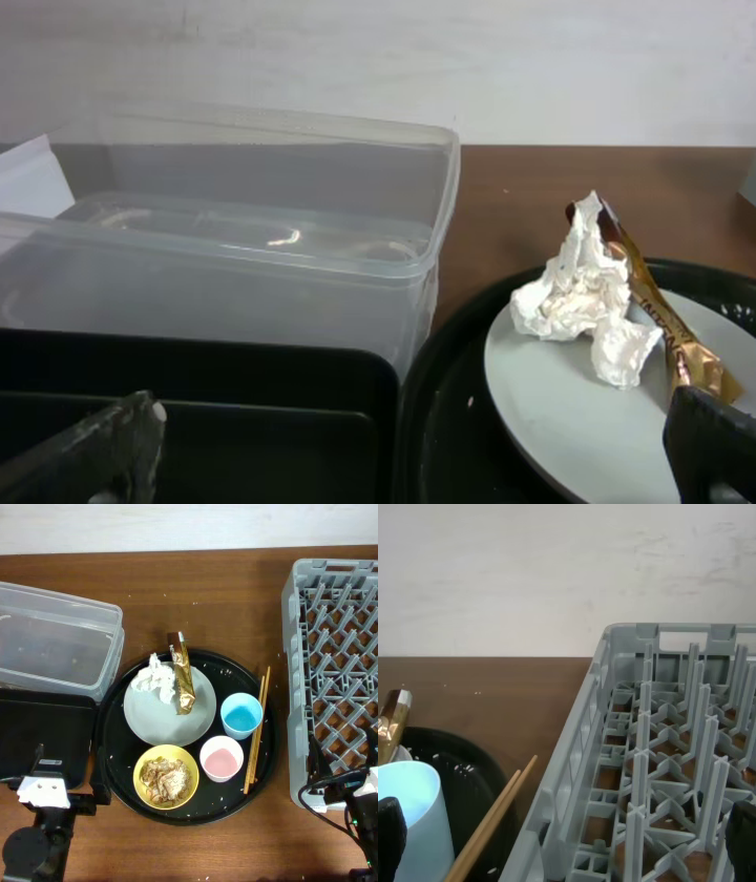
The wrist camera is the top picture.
[request] Is the plate at pixel (607, 440) positioned to the left or right of the gripper in this frame? Reply in plain English.
[reply] From the hand's current position, the plate at pixel (607, 440) is to the right.
[request] how far till the fingertips are even with the plate at pixel (607, 440)
Reply in plain English.
[reply] Only counting the approach direction, the plate at pixel (607, 440) is forward of the fingertip plane by 13.5 cm.
[request] How far in the gripper's pointing direction does the foil wrapper at pixel (672, 337) lie beyond the fingertips? Reply in plain English.
[reply] Along the gripper's pointing direction, the foil wrapper at pixel (672, 337) lies ahead of the fingertips by 17.9 cm.
[request] Forward gap along the approach axis between gripper tips and the crumpled tissue at pixel (585, 298)? Reply in plain English.
[reply] The forward distance from the fingertips along the approach axis to the crumpled tissue at pixel (585, 298) is 20.3 cm.
[request] What's the left-right separation from the fingertips to the crumpled tissue at pixel (585, 298)? Reply in plain English.
[reply] The lateral move that lines the hand up with the crumpled tissue at pixel (585, 298) is 10.5 cm right.
